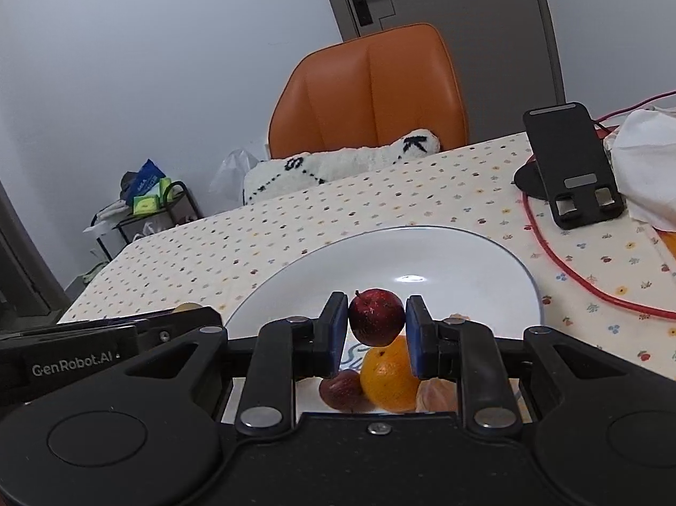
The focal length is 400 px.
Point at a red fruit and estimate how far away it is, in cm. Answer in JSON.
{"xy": [378, 316], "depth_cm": 12.8}
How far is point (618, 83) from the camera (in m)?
1.090
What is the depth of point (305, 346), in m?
0.095
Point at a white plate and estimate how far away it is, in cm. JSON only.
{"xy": [461, 273], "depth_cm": 26.3}
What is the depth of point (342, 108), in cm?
85.4
